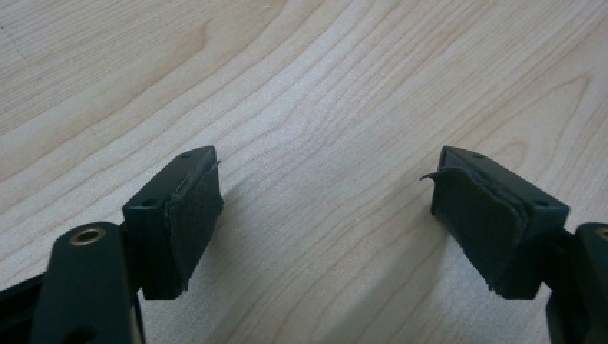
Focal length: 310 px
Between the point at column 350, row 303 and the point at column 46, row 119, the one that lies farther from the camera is the point at column 46, row 119.
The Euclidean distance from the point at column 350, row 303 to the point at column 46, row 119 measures 5 inches.
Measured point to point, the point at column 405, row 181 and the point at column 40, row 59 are 6 inches apart.
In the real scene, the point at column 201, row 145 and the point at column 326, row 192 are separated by 2 inches, point to point.
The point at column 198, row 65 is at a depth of 5 inches.
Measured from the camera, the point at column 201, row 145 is 5 inches away.
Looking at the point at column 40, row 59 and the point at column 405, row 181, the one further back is the point at column 40, row 59.
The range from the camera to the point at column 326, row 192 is 4 inches.
